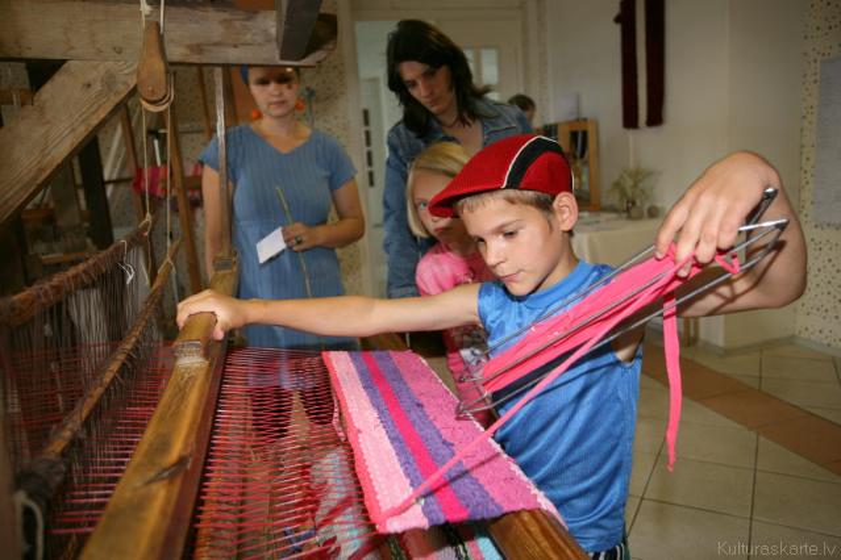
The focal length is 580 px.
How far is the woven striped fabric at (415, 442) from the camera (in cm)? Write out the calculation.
Edges: (322, 354), (556, 515)
Actual span ≈ 45.7 cm
Span in the image = √((556 - 322)² + (515 - 354)²) = 284 px
Distance from the camera = focal length · actual span / span in the image = 580 · 45.7 / 284 = 93.3 cm
